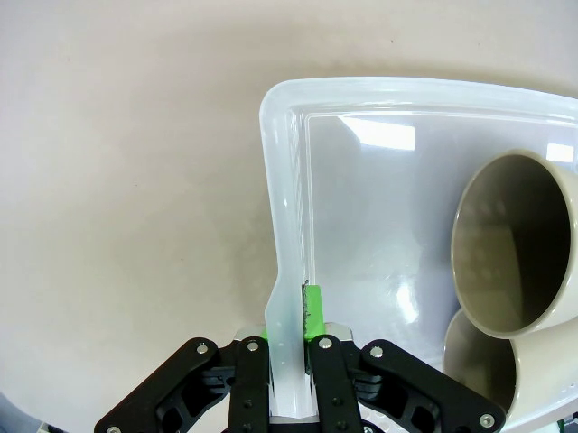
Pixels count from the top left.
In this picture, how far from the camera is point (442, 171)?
The camera is 0.165 meters from point (442, 171).
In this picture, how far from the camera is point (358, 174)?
The camera is 0.167 meters from point (358, 174).
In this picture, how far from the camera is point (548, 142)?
The camera is 0.153 meters from point (548, 142).
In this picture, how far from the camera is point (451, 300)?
The camera is 0.193 meters from point (451, 300).
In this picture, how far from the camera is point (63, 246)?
The camera is 0.193 meters from point (63, 246).
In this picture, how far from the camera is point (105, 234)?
The camera is 0.189 meters from point (105, 234).
